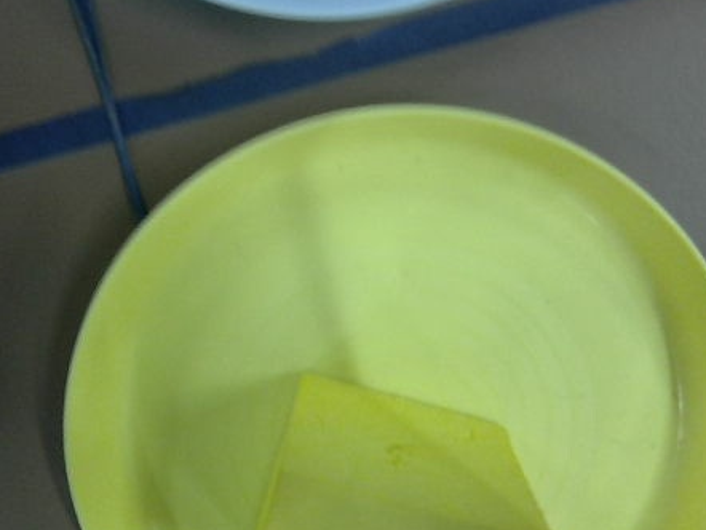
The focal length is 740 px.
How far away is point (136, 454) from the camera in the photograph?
21.7cm

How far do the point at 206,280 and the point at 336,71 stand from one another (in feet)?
0.225

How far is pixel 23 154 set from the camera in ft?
0.679

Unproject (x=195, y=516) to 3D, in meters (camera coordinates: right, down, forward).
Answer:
(-0.049, 0.078, 0.225)

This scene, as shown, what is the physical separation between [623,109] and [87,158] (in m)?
0.149

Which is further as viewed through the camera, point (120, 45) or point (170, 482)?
point (170, 482)

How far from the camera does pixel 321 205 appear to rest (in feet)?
0.678

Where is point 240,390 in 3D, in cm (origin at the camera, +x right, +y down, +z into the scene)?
(-3.3, 3.7, 21.7)

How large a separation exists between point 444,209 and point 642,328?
2.63 inches

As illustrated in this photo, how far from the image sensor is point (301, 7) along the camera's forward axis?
0.613 feet

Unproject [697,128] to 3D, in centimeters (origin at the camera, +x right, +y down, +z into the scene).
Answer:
(9.4, -3.7, 20.6)

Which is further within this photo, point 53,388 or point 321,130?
point 53,388

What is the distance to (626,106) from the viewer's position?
0.673ft

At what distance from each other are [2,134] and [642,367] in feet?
0.639

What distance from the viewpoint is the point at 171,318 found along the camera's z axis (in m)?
0.211

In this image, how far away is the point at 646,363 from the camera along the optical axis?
0.709ft

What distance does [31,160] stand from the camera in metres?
0.207

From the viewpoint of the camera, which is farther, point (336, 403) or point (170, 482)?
point (170, 482)

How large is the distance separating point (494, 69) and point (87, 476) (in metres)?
0.162

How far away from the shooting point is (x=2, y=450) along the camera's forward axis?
0.738ft

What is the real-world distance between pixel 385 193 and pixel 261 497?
100mm
